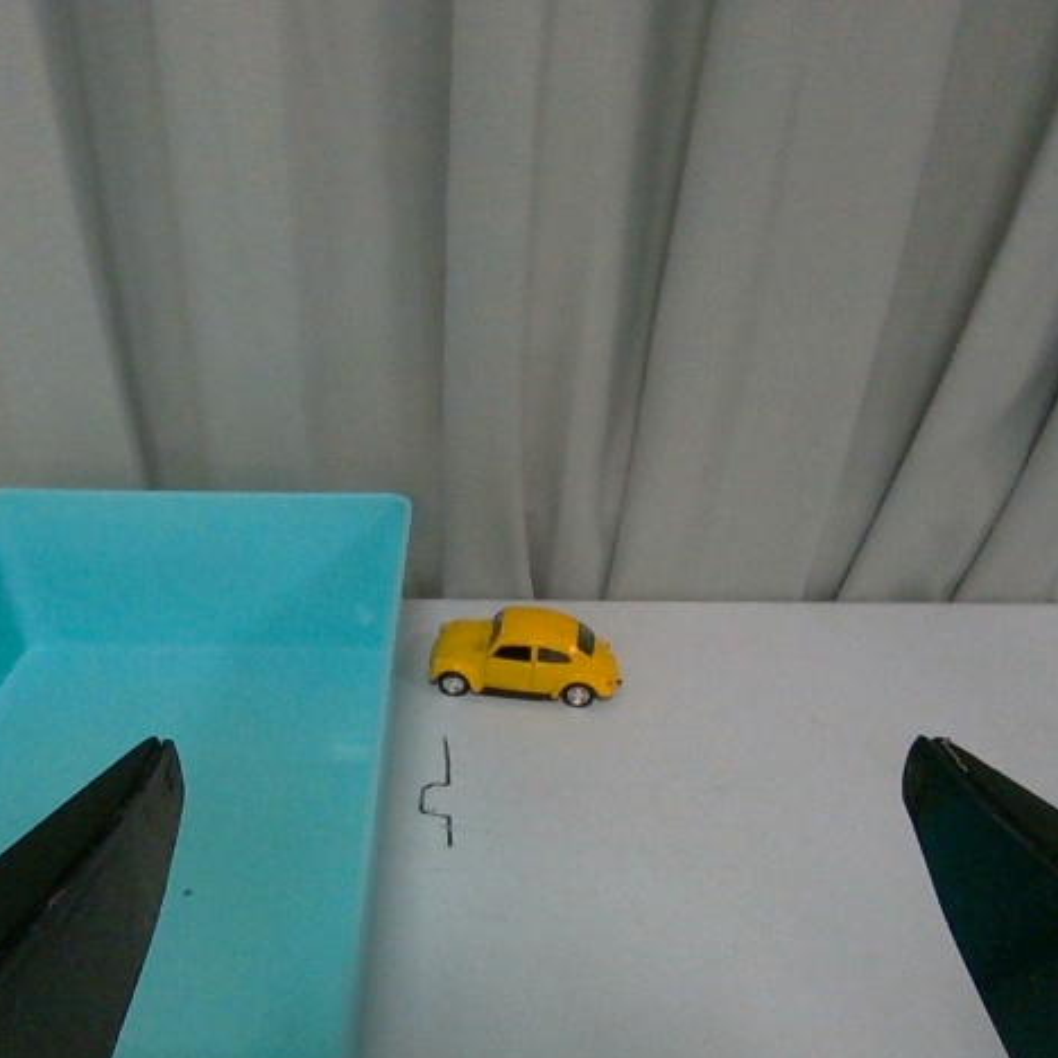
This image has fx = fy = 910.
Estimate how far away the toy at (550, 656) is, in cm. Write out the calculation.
True span ≈ 10.3 cm
Endpoints: (434, 645), (618, 663)
Span in pixels = sqrt((618 - 434)^2 + (663 - 645)^2) = 185 px
Distance from the camera = focal length * true span / span in pixels = 910 * 10.3 / 185 = 50.7 cm
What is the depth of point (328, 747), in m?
0.470
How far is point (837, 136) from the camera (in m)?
0.428
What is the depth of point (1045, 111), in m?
0.442
